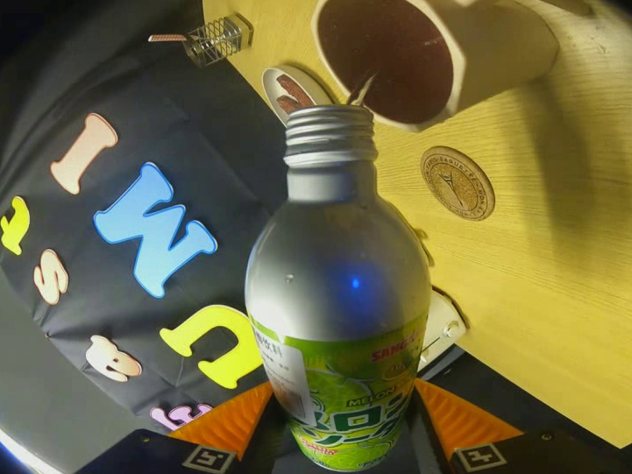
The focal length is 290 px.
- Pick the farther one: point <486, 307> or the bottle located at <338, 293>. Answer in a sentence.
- My answer is point <486, 307>.
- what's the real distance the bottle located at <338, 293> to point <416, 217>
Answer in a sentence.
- The distance is about 15.5 inches.
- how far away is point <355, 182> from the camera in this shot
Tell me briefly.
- About 3.3 inches from the camera.
